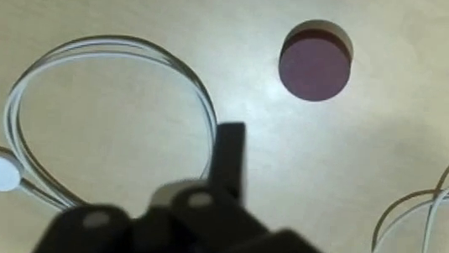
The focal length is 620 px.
<question>How wide is the dark reddish-brown round lid, so I know how far to open the claw? Answer in a sentence.</question>
<answer>Side to side, the width of the dark reddish-brown round lid is about 3.9 centimetres.</answer>
